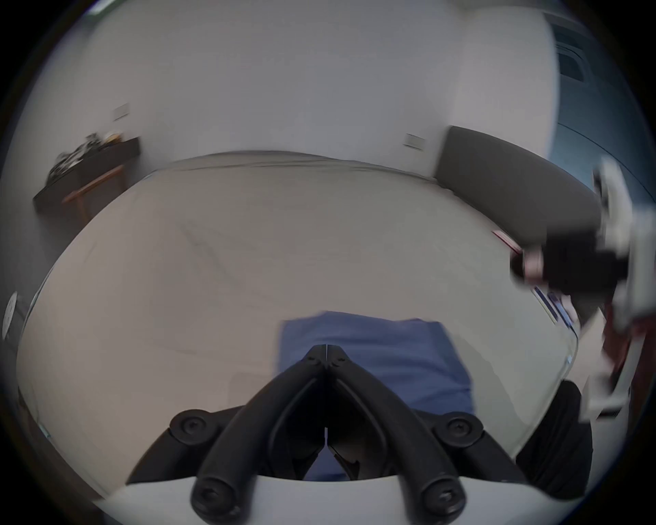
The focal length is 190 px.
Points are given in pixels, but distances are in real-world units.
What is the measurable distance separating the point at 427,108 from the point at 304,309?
160.9 cm

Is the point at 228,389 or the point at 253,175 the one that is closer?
the point at 228,389

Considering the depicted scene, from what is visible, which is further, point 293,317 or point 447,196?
point 447,196

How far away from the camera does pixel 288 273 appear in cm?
31.6

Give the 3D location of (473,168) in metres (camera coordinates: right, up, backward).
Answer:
(0.969, 0.639, -0.966)

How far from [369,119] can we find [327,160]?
43.4 centimetres

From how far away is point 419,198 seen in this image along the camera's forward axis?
812mm

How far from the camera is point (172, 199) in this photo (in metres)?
0.478

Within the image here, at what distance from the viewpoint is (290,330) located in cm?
23.5

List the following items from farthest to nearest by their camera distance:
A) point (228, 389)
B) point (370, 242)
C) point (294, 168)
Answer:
1. point (294, 168)
2. point (370, 242)
3. point (228, 389)

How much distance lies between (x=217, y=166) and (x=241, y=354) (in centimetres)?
92.9

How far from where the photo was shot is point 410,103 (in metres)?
0.978

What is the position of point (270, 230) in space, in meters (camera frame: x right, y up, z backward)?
(-0.125, 0.071, -0.407)

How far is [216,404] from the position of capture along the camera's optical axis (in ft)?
0.485

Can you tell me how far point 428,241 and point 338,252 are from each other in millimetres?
281

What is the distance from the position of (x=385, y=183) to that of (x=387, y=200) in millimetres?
254

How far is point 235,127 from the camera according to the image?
92.0cm

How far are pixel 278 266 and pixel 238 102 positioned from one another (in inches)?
46.37

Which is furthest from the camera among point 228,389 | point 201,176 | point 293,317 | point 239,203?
point 201,176

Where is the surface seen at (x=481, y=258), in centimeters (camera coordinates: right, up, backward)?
(47.3, 1.6, -48.2)

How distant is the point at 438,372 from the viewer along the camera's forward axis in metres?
0.196

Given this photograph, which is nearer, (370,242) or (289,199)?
(370,242)

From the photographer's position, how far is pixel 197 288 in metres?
0.258
